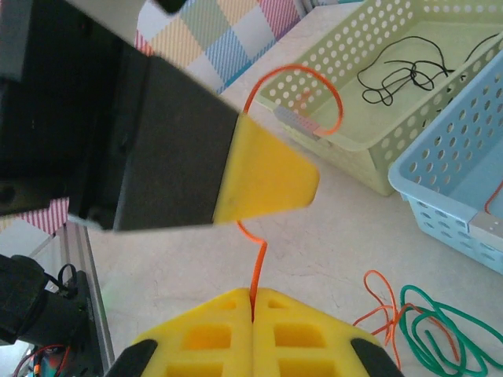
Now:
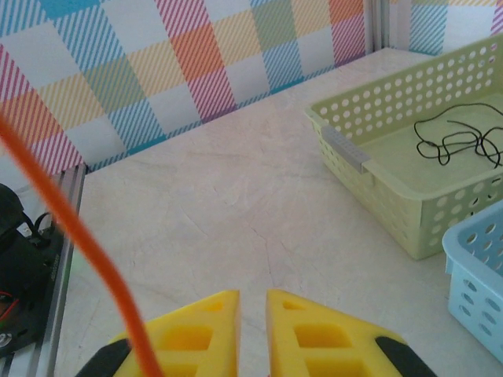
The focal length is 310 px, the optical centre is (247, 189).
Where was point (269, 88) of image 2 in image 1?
[222, 82]
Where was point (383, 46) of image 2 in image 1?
[313, 6]
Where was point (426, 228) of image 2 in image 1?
[382, 168]
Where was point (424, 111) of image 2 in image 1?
[363, 60]
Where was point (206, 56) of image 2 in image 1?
hidden
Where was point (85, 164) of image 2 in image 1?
hidden
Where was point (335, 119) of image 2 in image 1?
[285, 96]
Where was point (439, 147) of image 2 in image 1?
[380, 90]
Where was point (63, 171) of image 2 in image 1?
[64, 224]
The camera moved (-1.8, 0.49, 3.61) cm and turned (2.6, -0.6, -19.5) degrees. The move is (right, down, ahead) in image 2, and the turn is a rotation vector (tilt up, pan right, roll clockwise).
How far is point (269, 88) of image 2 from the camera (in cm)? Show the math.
In image 1: (222, 82)
Lens distortion: small
Corrected for the turn = (222, 82) rotated by (-2.6, 0.6, 19.5) degrees = (260, 96)
Parallax in x = 260 - 269 = -9 px, too small to triangulate
Depth by eye ≈ 70.9 cm
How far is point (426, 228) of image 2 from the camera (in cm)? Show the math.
In image 1: (382, 168)
Lens distortion: small
Corrected for the turn = (382, 168) rotated by (-2.6, 0.6, 19.5) degrees = (383, 229)
Parallax in x = 383 - 426 = -43 px
Pixels from centre = 383 - 247 = 136 px
Depth = (focal length × move right - pixels from centre × move ahead) / parallax = (310 × (-1.8) - 136 × 3.61) / (-43) = (-558 - 490.96) / (-43) = -1048.96 / (-43) = 24.4 cm
